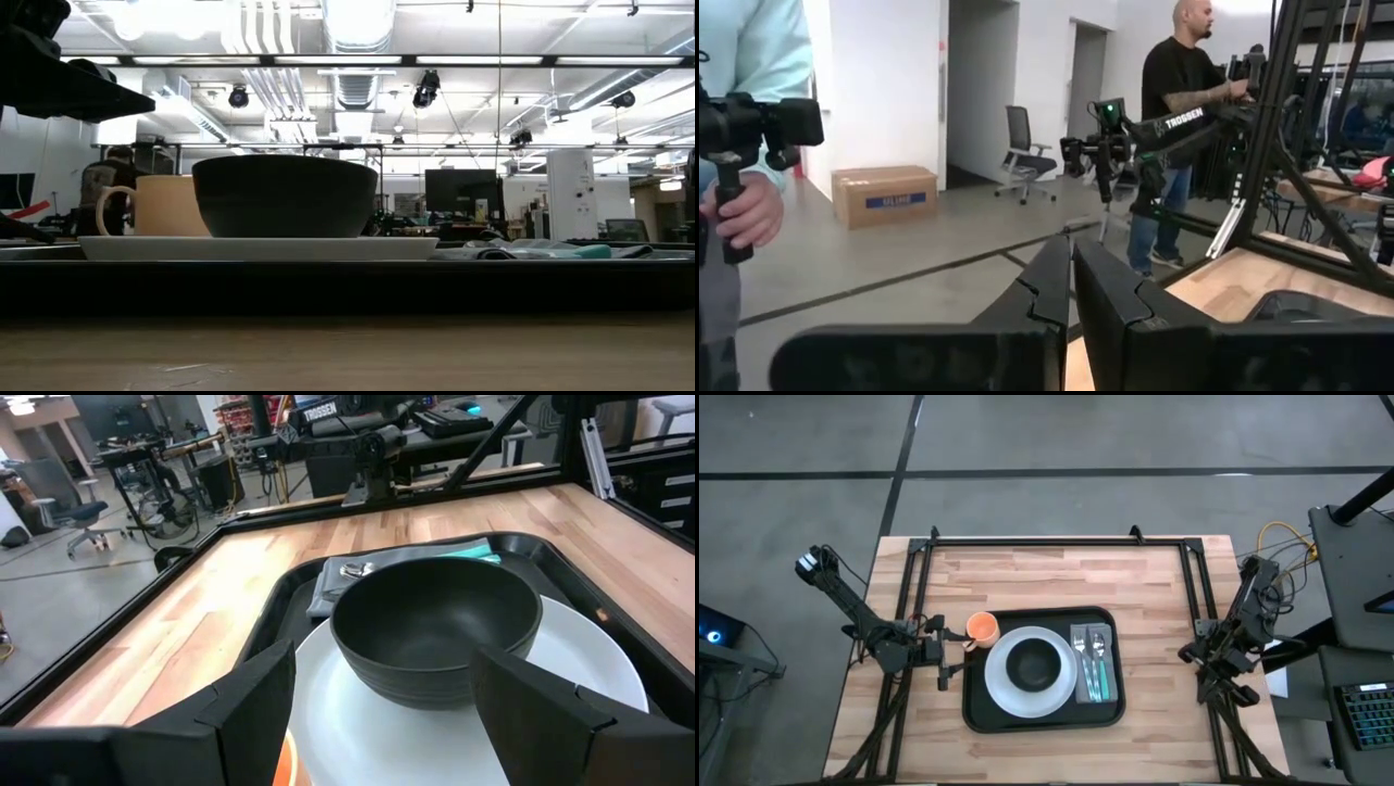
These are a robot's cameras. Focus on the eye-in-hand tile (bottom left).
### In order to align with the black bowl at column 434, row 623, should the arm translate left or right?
right

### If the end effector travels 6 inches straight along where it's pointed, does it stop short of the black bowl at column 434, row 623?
yes

